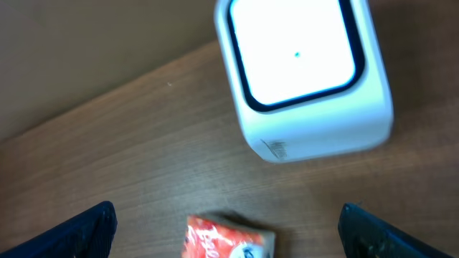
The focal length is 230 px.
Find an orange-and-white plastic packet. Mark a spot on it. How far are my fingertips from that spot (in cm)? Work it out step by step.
Where the fingertips would meet: at (226, 213), depth ≈ 9.5 cm
Orange-and-white plastic packet: at (219, 239), depth ≈ 17.7 cm
Ahead = object depth - fingertip depth = 17.7 - 9.5 = 8.2 cm
Right of the fingertips ≈ -0.6 cm
Down from the fingertips ≈ 5.0 cm
Total distance = sqrt(ahead^2 + right^2 + down^2) = sqrt(8.2^2 + (-0.6)^2 + 5.0^2) = 9.6 cm
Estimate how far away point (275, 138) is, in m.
0.15
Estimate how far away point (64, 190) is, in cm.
33.3
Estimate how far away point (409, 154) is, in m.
0.16
